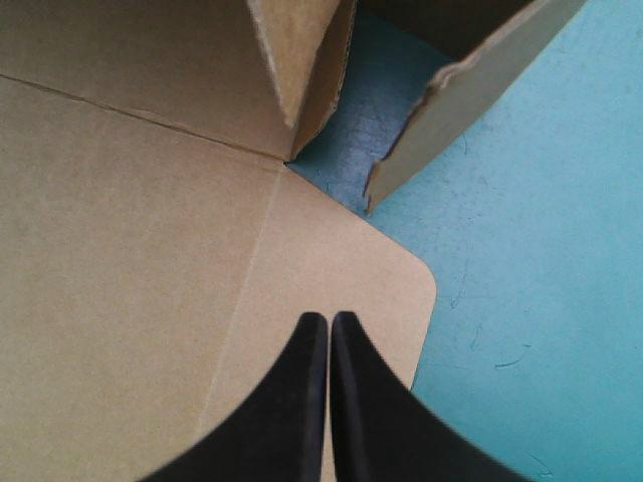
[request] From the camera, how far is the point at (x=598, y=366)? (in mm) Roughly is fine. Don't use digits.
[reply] Two hundred fifty-three millimetres.
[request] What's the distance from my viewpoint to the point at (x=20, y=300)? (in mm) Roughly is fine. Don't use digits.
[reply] Two hundred fifty-two millimetres.
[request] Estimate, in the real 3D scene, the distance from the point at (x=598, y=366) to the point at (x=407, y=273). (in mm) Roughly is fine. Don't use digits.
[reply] One hundred six millimetres.
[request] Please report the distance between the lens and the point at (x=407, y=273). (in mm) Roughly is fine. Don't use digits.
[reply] Two hundred fifty-four millimetres.
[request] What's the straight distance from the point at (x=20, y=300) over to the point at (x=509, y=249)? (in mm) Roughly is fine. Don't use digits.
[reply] Two hundred fifty millimetres.
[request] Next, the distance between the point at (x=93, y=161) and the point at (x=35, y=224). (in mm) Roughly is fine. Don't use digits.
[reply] Forty-three millimetres.
